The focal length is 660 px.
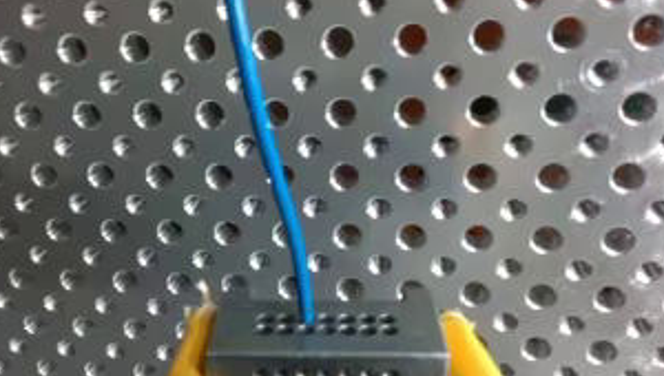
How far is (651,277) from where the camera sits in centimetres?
20.4

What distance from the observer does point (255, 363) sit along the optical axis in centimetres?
10.9

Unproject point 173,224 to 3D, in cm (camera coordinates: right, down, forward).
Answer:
(-5.4, 1.2, 22.6)

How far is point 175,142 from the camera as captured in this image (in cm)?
20.9

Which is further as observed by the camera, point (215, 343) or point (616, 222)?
point (616, 222)

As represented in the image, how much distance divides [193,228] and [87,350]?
2.87 inches

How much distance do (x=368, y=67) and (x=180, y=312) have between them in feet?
0.36

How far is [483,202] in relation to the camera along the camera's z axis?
0.660 feet

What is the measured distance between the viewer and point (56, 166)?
0.22m

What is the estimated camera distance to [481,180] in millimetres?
203

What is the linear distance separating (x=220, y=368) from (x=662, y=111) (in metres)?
0.14

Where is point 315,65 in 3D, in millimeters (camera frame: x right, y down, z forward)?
(-5, -35, 193)

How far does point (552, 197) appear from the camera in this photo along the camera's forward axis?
0.20 m

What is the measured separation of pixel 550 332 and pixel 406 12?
111 mm

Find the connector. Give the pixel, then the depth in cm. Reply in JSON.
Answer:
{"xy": [328, 339], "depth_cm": 11.2}

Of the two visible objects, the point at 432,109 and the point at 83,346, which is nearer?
the point at 432,109

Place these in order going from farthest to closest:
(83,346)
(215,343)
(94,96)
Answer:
(83,346) > (94,96) > (215,343)

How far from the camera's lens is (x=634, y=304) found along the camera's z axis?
0.21 meters
